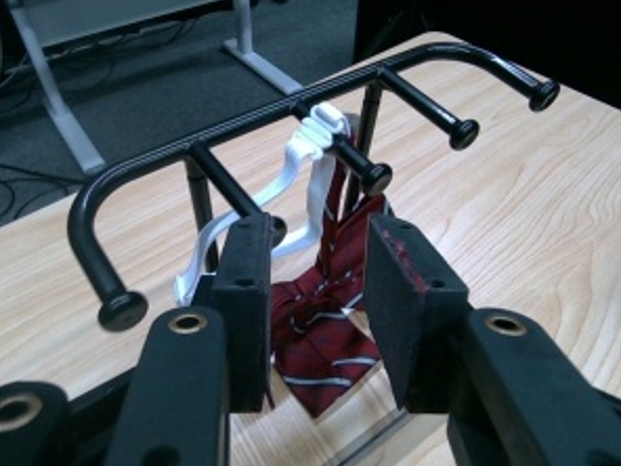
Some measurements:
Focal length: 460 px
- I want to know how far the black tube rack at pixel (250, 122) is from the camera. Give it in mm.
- ~169 mm
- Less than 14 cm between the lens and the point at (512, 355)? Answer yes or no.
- Yes
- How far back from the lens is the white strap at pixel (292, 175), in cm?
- ~17.0 cm
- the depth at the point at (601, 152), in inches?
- ~18.4 in
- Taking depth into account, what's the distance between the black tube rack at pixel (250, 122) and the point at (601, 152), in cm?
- ~43.1 cm
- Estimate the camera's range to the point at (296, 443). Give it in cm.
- ~26.5 cm
